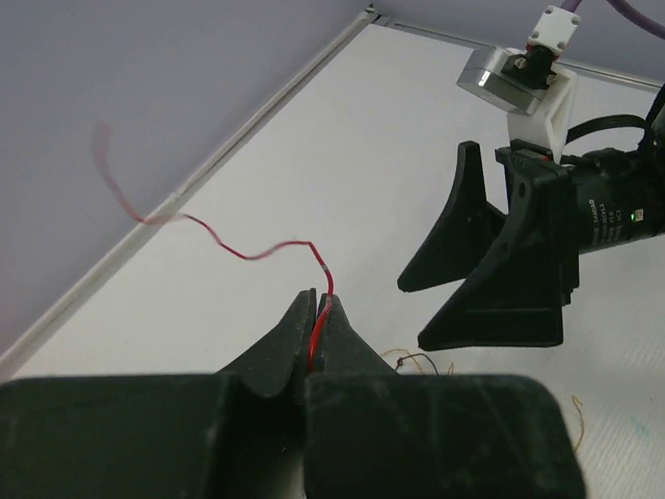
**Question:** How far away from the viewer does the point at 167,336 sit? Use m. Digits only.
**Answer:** 0.513

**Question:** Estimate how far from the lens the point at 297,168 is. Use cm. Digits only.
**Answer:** 61.7

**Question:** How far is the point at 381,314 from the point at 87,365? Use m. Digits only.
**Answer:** 0.379

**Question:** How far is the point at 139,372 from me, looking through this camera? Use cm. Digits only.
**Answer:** 49.5

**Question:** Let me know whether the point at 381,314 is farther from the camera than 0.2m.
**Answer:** Yes.

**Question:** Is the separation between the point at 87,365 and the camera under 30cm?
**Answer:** No.

